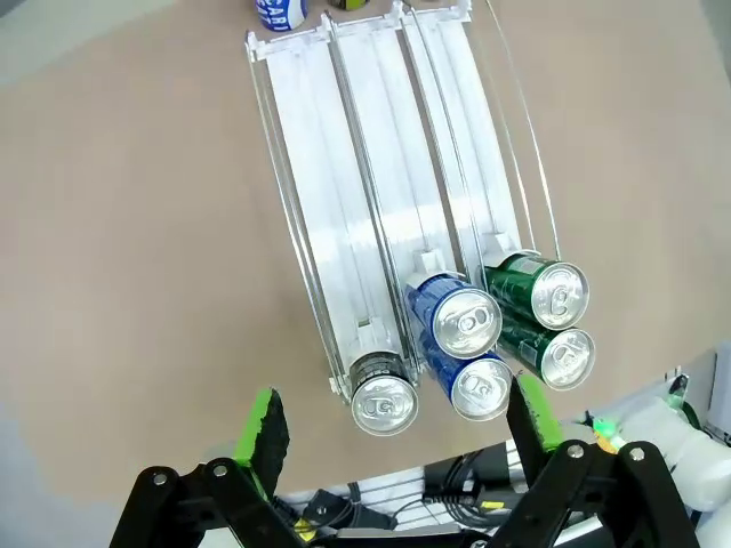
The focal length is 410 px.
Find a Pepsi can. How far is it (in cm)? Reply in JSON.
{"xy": [460, 314], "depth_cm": 28.5}
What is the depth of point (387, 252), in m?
0.412
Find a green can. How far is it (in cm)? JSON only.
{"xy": [544, 290], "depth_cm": 28.7}
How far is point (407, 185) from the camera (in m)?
0.405
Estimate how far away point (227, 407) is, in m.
0.431
